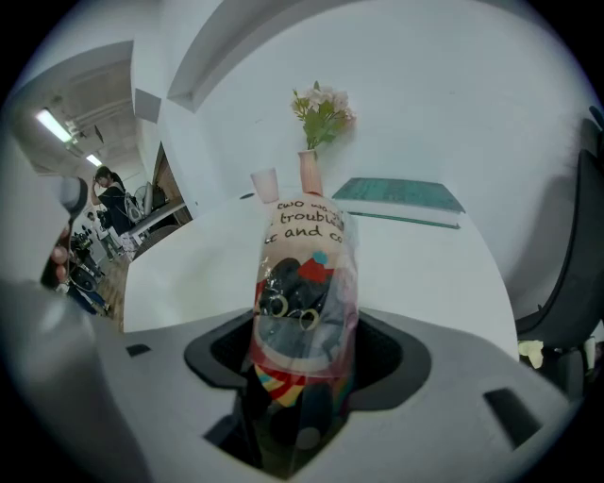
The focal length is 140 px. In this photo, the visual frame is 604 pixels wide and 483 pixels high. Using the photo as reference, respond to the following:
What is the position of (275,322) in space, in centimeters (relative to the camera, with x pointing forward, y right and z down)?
(7.2, -1.5, 4.7)

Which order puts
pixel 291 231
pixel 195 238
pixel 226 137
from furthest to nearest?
pixel 226 137 > pixel 195 238 > pixel 291 231

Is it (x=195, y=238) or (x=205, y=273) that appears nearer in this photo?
(x=205, y=273)

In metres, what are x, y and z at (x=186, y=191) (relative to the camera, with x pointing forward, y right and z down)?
(0.812, -0.817, -0.329)

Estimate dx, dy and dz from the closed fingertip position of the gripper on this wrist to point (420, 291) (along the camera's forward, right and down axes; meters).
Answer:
(0.016, 0.134, 0.004)

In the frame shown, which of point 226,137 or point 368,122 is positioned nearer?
point 368,122

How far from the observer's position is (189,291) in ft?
0.599

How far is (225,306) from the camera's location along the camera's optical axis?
0.508 ft

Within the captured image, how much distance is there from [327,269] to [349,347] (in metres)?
0.051

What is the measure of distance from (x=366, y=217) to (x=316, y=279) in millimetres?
227

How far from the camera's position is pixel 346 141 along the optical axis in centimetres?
34.3

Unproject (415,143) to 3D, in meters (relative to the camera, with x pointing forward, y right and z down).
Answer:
(0.250, 0.273, -0.229)

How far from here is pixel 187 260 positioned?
0.253m

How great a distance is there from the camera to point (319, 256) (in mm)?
84

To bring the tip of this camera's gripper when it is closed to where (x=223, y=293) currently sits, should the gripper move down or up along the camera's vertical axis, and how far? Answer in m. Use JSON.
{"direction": "down", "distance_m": 0.022}

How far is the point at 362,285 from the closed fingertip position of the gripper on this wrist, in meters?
0.085

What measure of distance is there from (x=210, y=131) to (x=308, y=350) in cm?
101.2

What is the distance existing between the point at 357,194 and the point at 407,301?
0.746 ft

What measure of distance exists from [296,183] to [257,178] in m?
0.178

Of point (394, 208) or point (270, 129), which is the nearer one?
point (394, 208)

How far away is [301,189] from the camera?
490mm

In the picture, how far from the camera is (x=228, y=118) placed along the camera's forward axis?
1.642 feet

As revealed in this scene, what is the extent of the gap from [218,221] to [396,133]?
549 mm

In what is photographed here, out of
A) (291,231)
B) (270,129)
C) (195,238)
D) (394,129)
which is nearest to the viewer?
(291,231)

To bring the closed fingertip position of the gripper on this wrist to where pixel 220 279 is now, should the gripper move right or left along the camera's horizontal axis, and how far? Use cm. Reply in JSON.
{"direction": "left", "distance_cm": 11.8}

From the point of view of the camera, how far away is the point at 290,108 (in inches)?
14.23

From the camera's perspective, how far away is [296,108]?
263 mm
